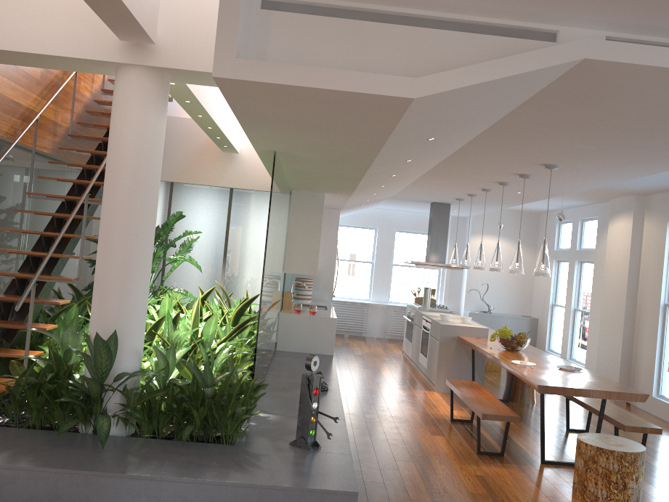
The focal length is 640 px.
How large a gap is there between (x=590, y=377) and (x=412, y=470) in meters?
1.88

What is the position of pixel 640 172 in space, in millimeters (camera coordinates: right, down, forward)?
(2678, -687, 5579)

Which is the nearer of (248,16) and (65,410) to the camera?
(248,16)

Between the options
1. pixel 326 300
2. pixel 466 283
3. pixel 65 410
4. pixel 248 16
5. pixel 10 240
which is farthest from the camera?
pixel 466 283

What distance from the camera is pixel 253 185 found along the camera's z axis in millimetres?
8160

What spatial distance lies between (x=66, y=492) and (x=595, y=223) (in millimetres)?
8776

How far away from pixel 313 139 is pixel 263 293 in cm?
132

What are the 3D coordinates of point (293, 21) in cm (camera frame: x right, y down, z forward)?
(-18, -104, 290)

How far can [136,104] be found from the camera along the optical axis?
388 cm

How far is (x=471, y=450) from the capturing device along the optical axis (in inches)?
216

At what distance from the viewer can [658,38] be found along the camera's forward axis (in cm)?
295

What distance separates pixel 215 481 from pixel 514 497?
7.46ft

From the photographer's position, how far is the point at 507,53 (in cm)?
293

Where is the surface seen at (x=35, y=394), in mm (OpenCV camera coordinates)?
(-1758, 841, 3834)

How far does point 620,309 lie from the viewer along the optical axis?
8484 millimetres

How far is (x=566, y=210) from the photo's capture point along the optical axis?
1100 centimetres

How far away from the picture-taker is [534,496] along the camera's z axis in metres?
4.51

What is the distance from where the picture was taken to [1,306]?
189 inches

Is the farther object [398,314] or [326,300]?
[398,314]

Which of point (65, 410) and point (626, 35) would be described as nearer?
point (626, 35)

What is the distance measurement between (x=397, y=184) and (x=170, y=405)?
4.41 metres

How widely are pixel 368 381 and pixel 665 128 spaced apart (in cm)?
515

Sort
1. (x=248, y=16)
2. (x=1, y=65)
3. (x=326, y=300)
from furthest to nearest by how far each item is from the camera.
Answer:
(x=326, y=300) > (x=1, y=65) > (x=248, y=16)
